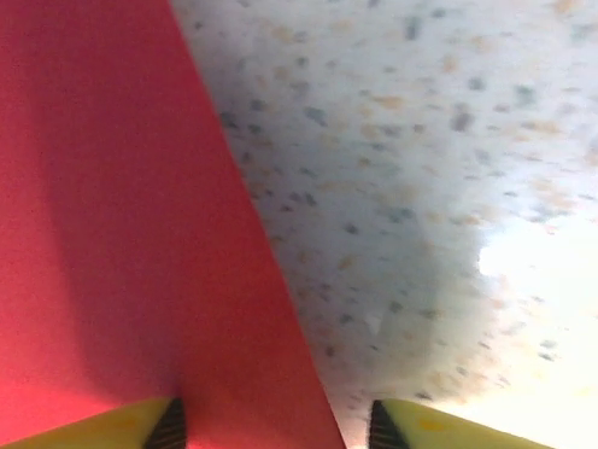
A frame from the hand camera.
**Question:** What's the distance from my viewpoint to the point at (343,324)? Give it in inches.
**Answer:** 3.7 in

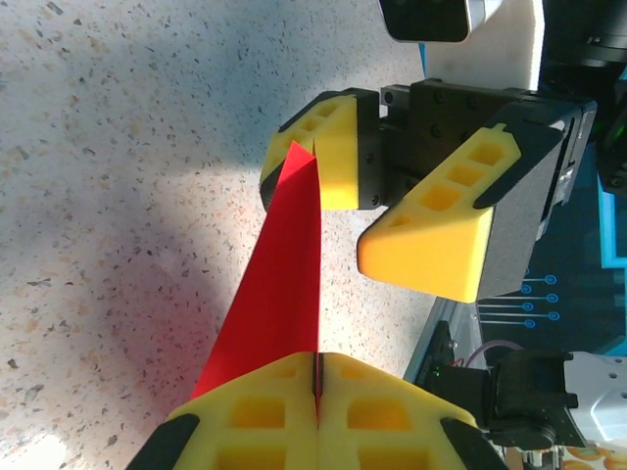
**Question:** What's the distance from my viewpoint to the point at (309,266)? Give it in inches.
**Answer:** 4.4 in

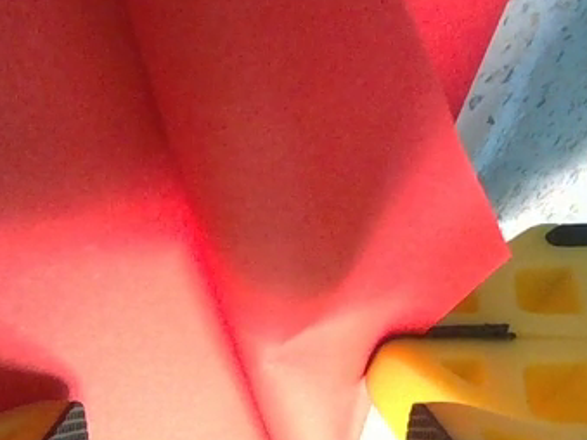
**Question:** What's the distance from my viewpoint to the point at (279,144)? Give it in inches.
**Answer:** 3.2 in

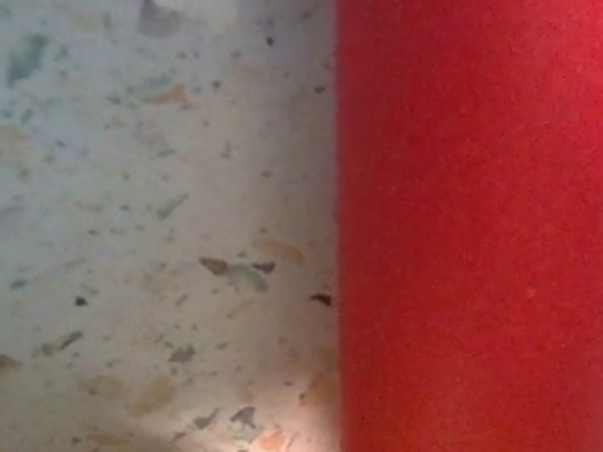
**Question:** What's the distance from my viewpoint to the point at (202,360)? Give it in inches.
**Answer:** 2.9 in

